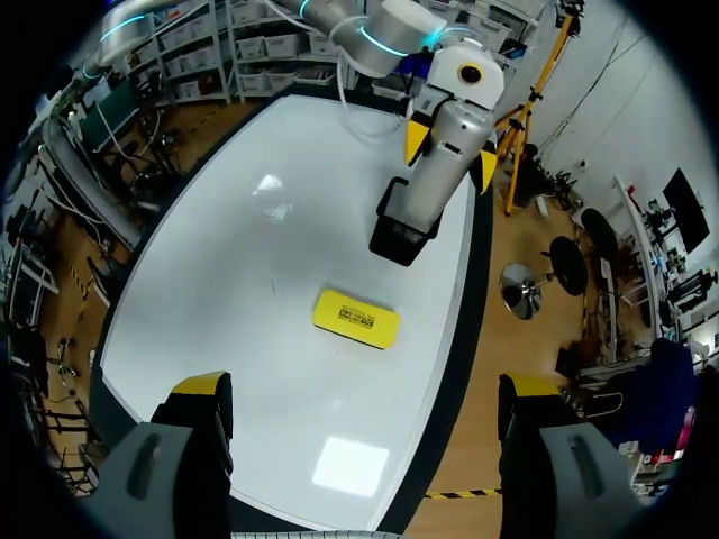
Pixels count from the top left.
Operator: What is the distance between the camera and the point at (310, 444) (cm)? Roughly is fine. Format: JSON
Robot: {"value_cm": 25}
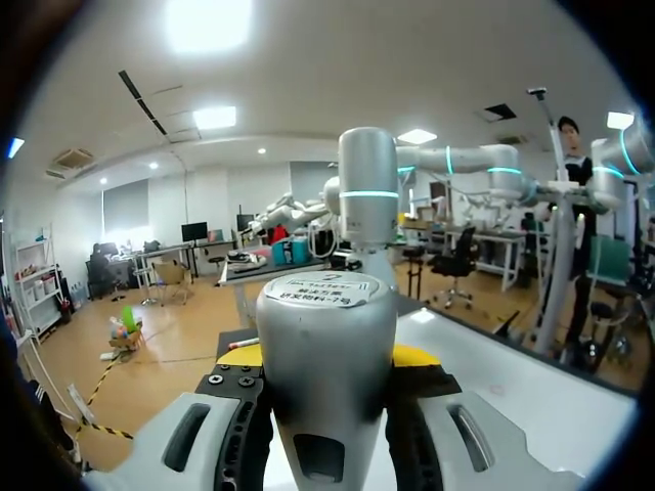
Operator: What is the distance between the camera and the point at (478, 328) (cm)? Roughly is fine. Format: JSON
Robot: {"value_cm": 49}
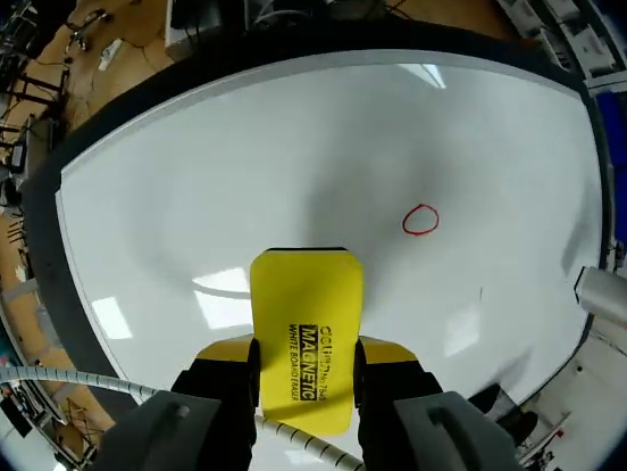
Operator: What is the distance between the camera and the point at (450, 143) (cm)? Roughly is fine. Format: JSON
Robot: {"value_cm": 18}
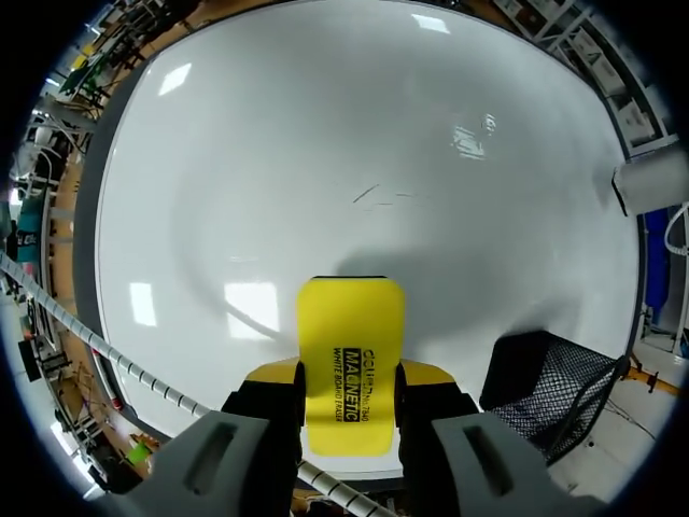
Operator: What is the distance between the camera and the point at (357, 406) (cm)? Roughly is fine. Format: JSON
Robot: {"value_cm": 10}
